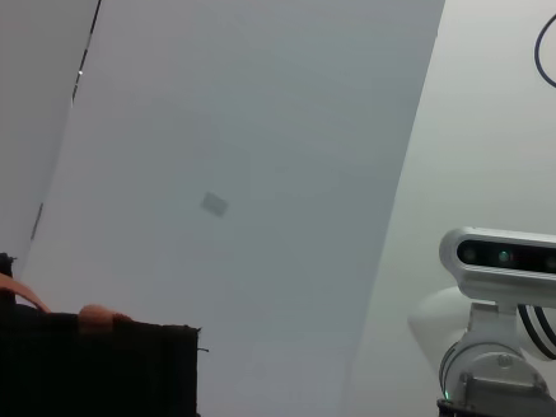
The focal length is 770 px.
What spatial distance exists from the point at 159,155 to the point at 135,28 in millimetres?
154

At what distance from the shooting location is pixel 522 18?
1.516 m

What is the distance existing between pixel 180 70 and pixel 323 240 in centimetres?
26.3

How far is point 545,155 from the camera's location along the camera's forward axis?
1511mm

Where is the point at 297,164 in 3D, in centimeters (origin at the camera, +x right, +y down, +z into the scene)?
(2.2, -5.2, 90.5)

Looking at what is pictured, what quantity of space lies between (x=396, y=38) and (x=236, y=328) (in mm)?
389

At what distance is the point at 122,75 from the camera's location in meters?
0.907

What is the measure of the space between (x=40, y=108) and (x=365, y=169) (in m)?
0.373

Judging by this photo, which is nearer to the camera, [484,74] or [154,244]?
[154,244]

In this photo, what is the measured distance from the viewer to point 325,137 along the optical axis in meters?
0.907

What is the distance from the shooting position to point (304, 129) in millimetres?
907

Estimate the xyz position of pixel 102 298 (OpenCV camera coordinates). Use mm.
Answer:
(-202, 103, 895)

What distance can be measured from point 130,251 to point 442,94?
837 millimetres

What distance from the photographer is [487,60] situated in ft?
4.974

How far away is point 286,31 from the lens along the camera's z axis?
912 mm

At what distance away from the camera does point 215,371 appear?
35.14 inches

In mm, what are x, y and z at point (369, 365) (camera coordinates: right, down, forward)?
(178, 305, 1524)

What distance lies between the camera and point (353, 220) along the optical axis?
903 mm

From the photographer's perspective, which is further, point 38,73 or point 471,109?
point 471,109

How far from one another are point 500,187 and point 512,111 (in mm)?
150

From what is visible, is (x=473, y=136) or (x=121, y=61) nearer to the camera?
(x=121, y=61)
